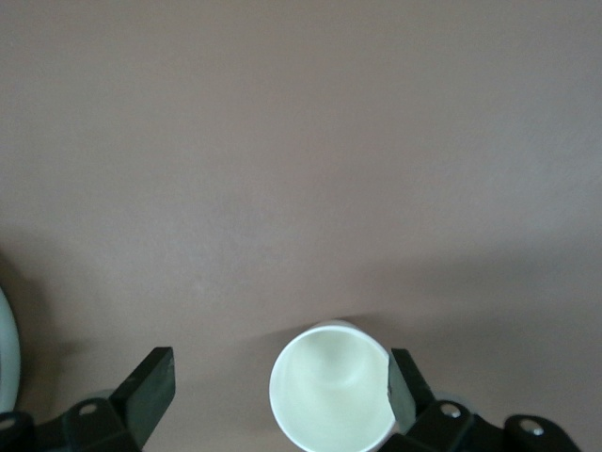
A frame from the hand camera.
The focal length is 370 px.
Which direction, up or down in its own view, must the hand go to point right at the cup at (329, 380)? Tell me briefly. Down, in its own frame.
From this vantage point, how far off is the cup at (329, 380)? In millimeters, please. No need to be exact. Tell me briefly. 291 mm or so.
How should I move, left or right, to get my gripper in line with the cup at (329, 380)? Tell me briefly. That's right.
